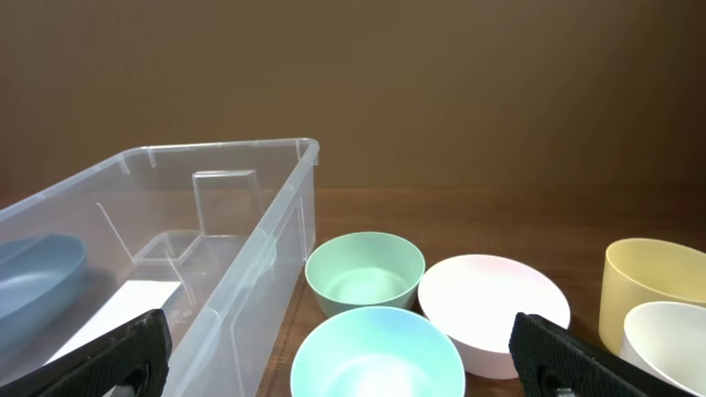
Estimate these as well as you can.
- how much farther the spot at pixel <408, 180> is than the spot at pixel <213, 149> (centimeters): 15.0
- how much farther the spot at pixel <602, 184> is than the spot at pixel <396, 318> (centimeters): 28.1
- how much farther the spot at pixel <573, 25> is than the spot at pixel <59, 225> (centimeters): 12.1
